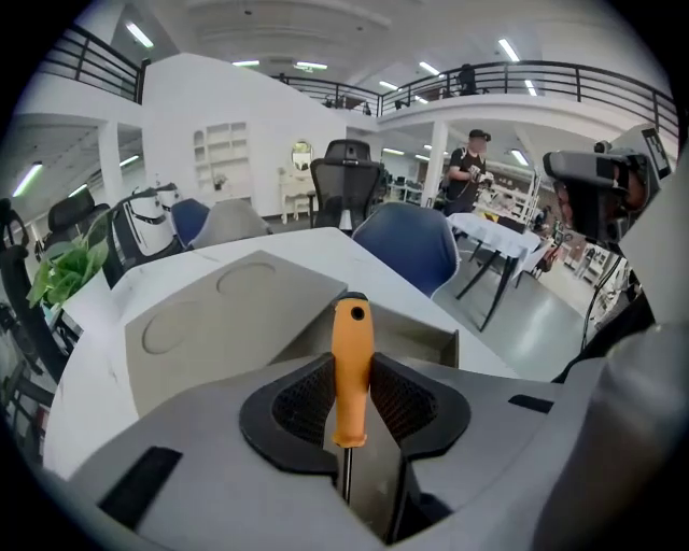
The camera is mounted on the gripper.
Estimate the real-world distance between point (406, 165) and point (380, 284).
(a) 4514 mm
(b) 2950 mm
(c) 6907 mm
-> c
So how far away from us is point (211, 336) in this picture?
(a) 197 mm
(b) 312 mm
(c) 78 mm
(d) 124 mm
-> d
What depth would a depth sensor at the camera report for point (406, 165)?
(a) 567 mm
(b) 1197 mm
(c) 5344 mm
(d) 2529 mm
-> c
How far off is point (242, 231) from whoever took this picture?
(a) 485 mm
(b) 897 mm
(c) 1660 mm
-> b
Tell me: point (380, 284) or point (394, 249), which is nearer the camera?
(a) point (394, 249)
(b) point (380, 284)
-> b
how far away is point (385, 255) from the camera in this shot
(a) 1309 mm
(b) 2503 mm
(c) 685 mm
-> c
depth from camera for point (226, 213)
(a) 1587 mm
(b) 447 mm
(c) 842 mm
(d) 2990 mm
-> c
